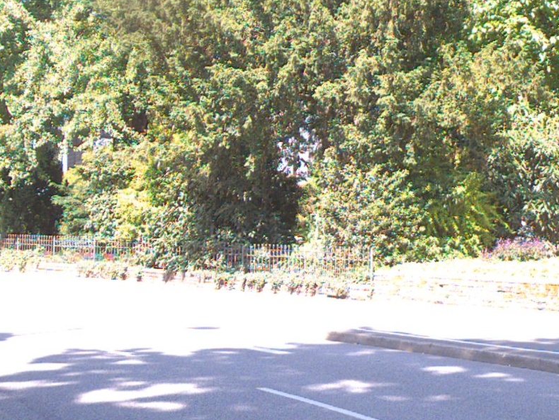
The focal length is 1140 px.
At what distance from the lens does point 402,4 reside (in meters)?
22.9

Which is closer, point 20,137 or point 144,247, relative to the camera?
point 144,247

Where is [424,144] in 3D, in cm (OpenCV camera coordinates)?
(297, -128, 2343)

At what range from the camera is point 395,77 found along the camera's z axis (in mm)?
22445

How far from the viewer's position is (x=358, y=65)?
72.8 feet

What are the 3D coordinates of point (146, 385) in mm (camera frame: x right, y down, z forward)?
(-1229, 1548, 10671)

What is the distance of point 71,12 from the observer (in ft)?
100

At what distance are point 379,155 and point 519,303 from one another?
501 cm

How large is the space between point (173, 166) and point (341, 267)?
6.53 m

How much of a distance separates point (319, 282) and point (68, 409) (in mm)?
14010

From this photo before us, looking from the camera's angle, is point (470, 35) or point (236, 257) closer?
point (236, 257)

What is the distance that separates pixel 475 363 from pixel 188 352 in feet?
11.1

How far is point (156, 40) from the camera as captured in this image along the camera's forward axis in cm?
2346

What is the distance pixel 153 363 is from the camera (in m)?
12.4

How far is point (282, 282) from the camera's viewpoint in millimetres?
24224

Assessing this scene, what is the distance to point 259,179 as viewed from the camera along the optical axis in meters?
25.0

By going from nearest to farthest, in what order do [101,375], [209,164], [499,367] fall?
[101,375]
[499,367]
[209,164]

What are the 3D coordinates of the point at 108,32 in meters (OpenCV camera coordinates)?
(-3.79, -3.73, 25.64)

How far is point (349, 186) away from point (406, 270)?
2526 mm

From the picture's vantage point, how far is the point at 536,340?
47.0 ft

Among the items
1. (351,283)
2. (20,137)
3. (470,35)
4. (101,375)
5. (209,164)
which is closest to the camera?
(101,375)

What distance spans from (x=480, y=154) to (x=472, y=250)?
7.12ft

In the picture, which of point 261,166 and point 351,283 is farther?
point 261,166
